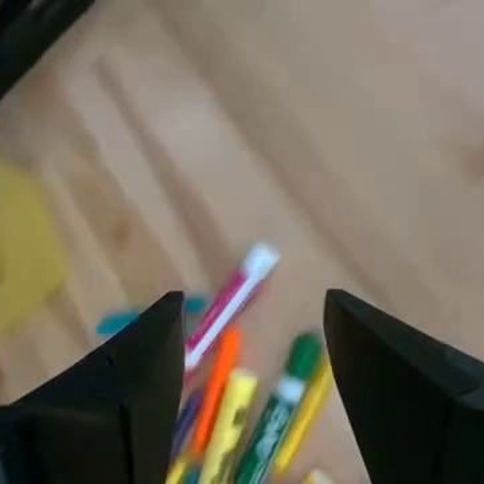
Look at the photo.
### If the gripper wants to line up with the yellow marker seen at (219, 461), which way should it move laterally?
Left

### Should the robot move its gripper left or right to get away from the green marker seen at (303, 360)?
Left

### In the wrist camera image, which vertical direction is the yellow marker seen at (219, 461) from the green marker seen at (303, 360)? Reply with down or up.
Down

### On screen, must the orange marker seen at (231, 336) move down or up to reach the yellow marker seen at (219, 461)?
Down

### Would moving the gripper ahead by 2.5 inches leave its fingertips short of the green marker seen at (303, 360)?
Yes

